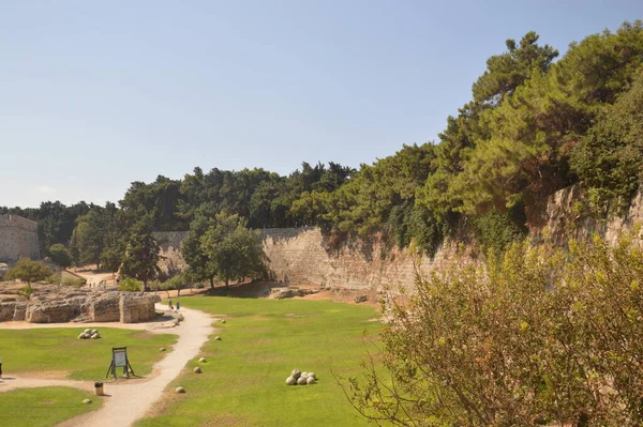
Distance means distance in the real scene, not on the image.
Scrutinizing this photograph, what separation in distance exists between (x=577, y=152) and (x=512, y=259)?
521 inches

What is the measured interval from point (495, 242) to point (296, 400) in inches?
605

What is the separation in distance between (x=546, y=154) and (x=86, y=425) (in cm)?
1922

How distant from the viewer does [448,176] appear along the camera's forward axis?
102 ft

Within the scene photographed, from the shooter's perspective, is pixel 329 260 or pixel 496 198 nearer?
pixel 496 198

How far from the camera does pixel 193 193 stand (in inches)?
3024

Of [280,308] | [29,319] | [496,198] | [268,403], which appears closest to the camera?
[268,403]

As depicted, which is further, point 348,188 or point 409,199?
point 348,188

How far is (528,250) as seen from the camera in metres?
8.05

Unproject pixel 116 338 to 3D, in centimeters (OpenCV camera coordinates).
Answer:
(-1112, 679, 2698)

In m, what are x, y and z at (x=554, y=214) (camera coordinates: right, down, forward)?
(9.69, 0.04, 20.70)

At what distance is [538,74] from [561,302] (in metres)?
19.8

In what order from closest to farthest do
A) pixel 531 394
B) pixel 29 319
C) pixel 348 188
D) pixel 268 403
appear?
1. pixel 531 394
2. pixel 268 403
3. pixel 29 319
4. pixel 348 188

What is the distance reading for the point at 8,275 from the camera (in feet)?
172

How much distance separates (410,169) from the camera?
40969 mm

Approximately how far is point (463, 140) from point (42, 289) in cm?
3783

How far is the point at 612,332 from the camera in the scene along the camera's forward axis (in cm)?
577

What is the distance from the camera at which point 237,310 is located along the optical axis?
38781 mm

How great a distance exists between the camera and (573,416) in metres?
5.98

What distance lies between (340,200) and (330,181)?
12.0 metres

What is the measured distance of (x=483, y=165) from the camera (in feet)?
74.8

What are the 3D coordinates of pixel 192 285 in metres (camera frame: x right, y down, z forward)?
(-16.01, 8.90, 61.75)

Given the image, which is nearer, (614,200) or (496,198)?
(614,200)
